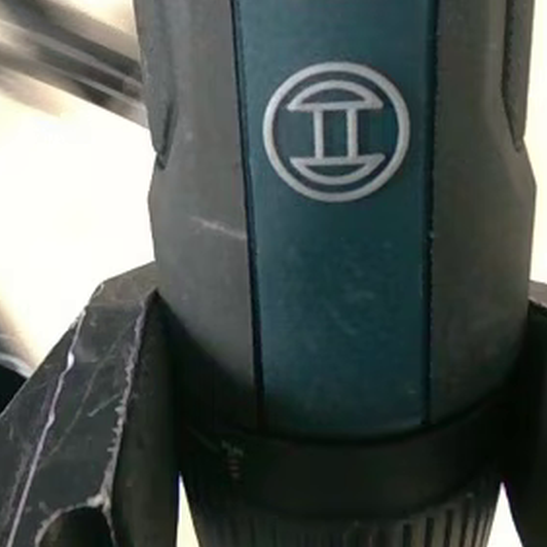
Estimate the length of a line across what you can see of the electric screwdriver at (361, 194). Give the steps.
True size ~ 3.5 cm
Edge pixels: (150, 194), (534, 194)
Size in pixels = 534 - 150 = 384 px
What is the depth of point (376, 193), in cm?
6.3
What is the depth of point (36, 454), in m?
0.061
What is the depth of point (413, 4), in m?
0.061
